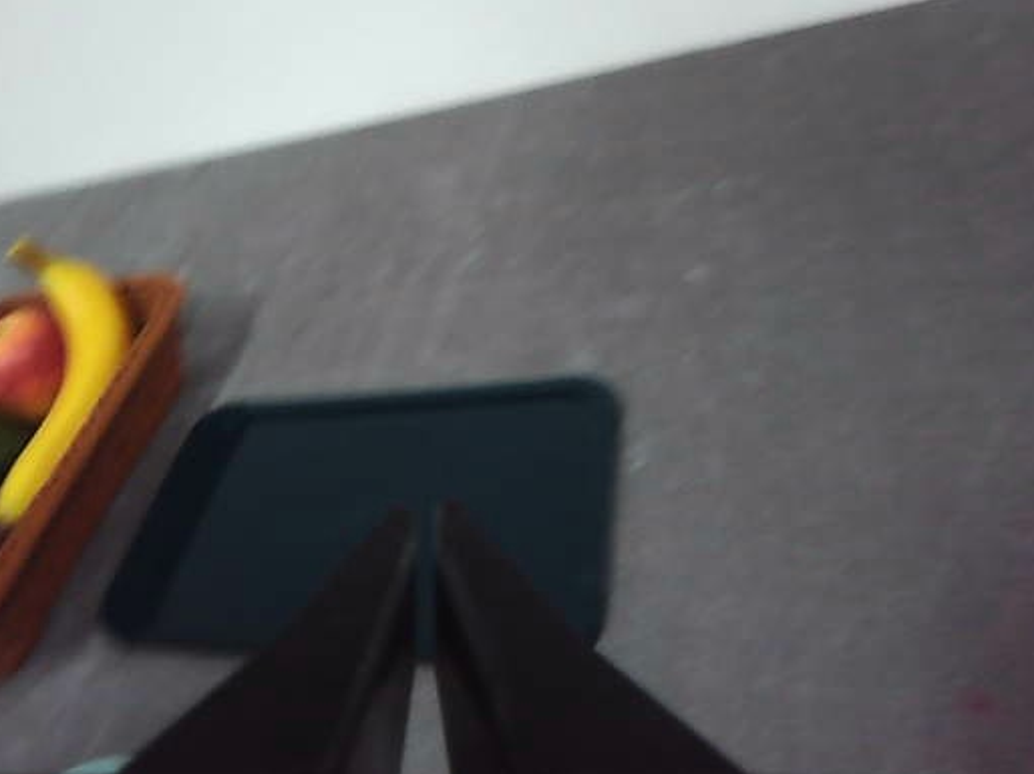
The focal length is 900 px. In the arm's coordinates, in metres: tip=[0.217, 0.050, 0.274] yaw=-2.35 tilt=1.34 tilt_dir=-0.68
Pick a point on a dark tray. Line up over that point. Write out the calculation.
Dark tray: at (276, 487)
Spot straight below the gripper: below the picture
Offset right in the picture ≈ -0.181 m
Offset up in the picture ≈ 0.273 m
Picture right, in the arm's axes = (cos(yaw), sin(yaw)) = (cos(-2.35), sin(-2.35)) = (-0.703, -0.711)
Picture up, in the arm's axes = (-sin(yaw), cos(yaw)) = (0.711, -0.703)
Move = offset right × picture right + offset up × picture up = -0.181 × (-0.703, -0.711) + 0.273 × (0.711, -0.703) = (0.321, -0.063) m
New position = tip + move = (0.217, 0.050) + (0.321, -0.063) = (0.538, -0.013) m
Distance to move = √(0.321² + (-0.063)²) = 0.327 m
Lined up before the move (within 0.02 m)? 0.327 ≥ 0.02, so no
